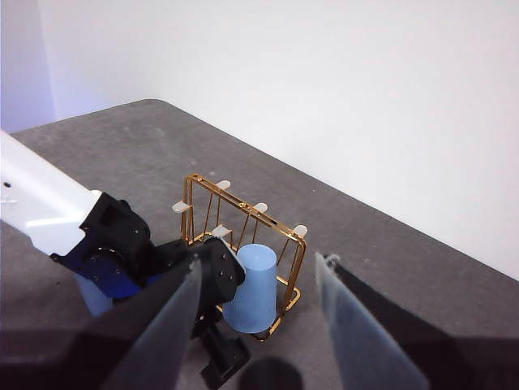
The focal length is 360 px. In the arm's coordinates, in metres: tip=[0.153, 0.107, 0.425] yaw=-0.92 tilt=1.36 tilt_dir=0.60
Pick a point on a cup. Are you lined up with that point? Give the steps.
Cup: pixel (254, 288)
Where the gripper would land, going straight down: below the picture
Error right in the picture: about 0.047 m
Error up in the picture: about 0.250 m
Picture right, in the arm's axes = (cos(yaw), sin(yaw)) = (cos(-0.92), sin(-0.92)) = (0.606, -0.796)
Picture up, in the arm's axes = (-sin(yaw), cos(yaw)) = (0.796, 0.606)
Move = error right * picture right + error up * picture up = 0.047 * (0.606, -0.796) + 0.250 * (0.796, 0.606) = (0.227, 0.114) m
Goal = tip + move = (0.153, 0.107) + (0.227, 0.114) = (0.380, 0.221) m
Length of the move = sqrt(0.227^2 + 0.114^2) = 0.254 m
Lined up (within 0.02 m)? 0.254 >= 0.02, so no
